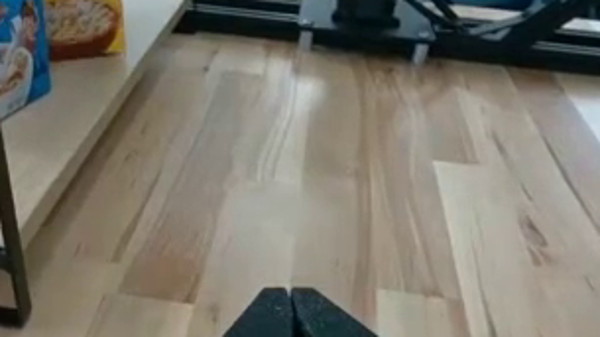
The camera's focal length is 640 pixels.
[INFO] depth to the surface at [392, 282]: 33.0 centimeters
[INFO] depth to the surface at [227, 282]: 31.4 centimeters
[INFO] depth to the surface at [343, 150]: 44.8 centimeters
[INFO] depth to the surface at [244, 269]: 32.5 centimeters
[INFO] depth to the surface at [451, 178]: 43.2 centimeters
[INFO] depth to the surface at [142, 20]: 50.4 centimeters
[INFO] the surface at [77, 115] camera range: 35.6 centimeters
